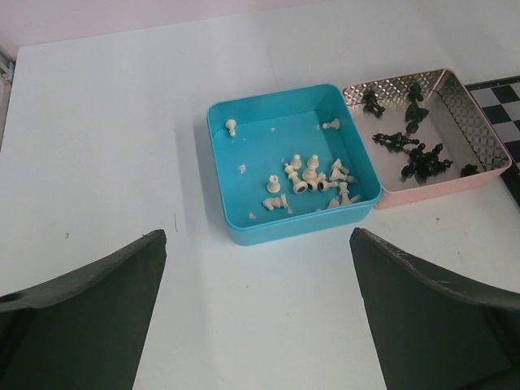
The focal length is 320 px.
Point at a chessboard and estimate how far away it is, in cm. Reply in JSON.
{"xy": [497, 97], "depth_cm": 47.0}
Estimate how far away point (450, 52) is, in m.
0.531
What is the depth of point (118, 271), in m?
0.101
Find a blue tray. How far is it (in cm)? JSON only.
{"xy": [279, 123], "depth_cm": 47.1}
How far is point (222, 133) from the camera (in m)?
0.465
